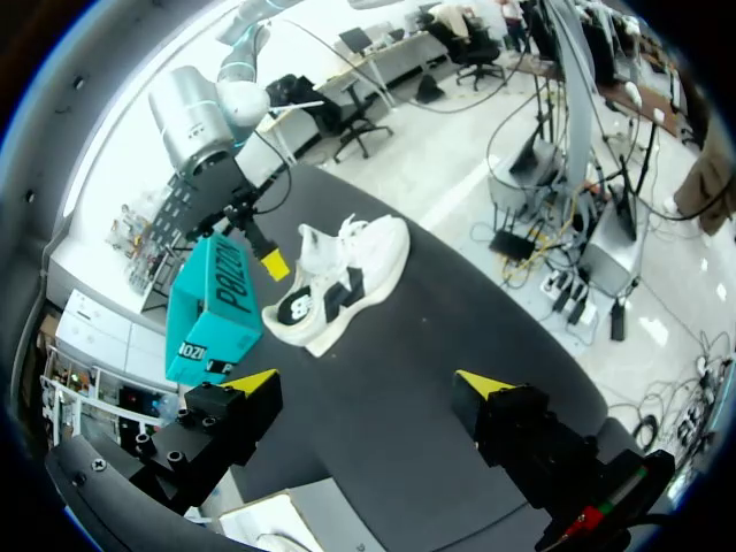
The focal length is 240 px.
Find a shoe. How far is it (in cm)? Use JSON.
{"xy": [349, 270], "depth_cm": 37.4}
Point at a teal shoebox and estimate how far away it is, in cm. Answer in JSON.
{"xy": [213, 319], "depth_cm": 42.0}
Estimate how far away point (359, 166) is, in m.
2.072
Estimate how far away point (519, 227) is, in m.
0.971
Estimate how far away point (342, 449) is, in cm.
31.8
